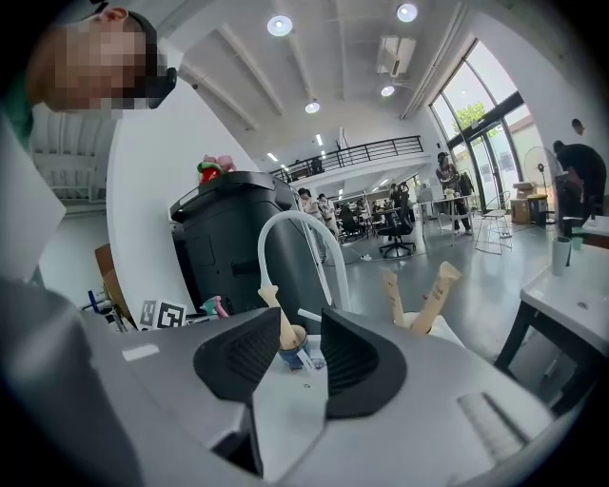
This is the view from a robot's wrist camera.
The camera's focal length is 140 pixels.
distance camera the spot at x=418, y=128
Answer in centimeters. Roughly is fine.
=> 392 centimeters
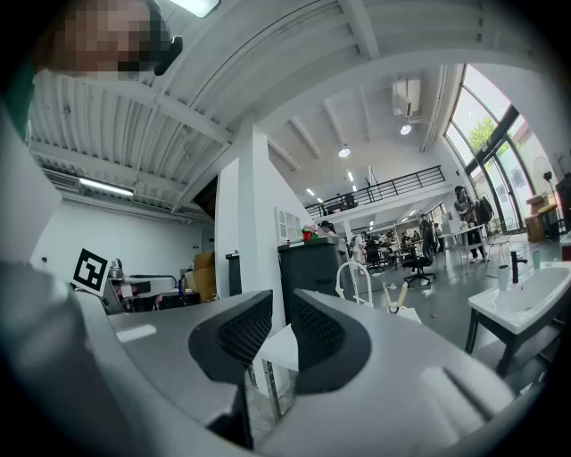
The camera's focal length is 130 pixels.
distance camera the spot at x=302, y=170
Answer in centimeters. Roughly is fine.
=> 673 centimeters
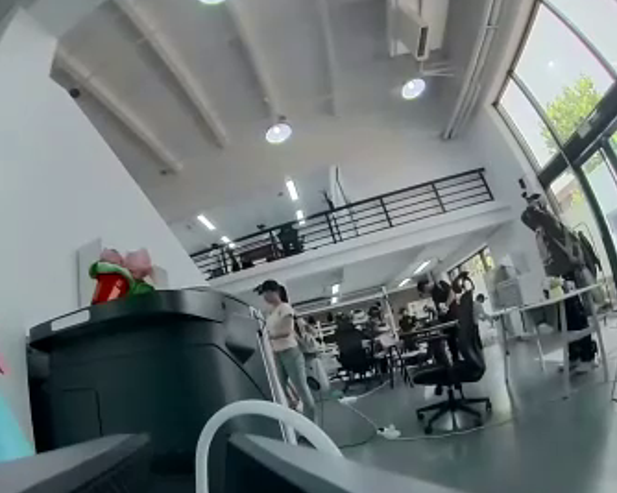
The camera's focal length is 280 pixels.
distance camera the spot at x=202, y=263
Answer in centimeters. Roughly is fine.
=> 576 centimeters
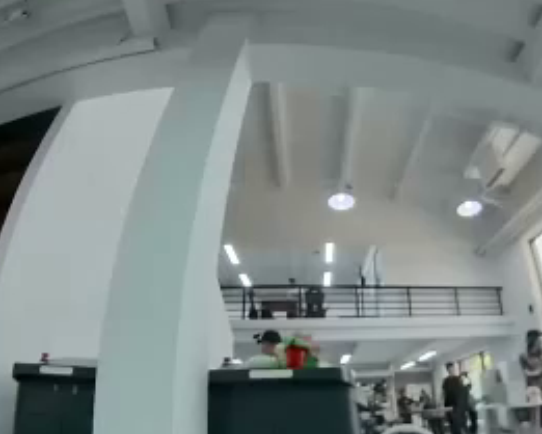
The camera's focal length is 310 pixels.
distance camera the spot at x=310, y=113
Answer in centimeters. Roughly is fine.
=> 584 centimeters
